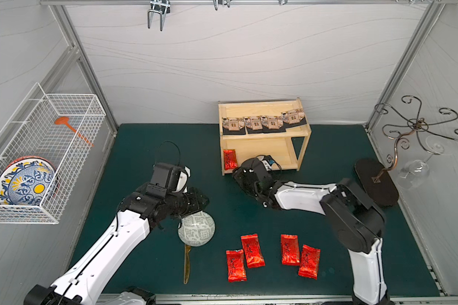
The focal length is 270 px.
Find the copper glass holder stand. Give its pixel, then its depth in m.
(378, 180), 1.025 m
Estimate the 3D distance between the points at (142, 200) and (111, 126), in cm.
78.1
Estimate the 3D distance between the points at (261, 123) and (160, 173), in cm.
44.9
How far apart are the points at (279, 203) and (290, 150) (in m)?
0.446
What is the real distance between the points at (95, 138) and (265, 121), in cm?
54.1
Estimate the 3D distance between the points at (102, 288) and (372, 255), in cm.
51.7
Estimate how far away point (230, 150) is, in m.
1.090
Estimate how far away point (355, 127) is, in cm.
125.7
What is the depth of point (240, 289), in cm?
80.3
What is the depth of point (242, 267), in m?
0.820
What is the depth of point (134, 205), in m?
0.562
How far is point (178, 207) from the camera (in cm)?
67.6
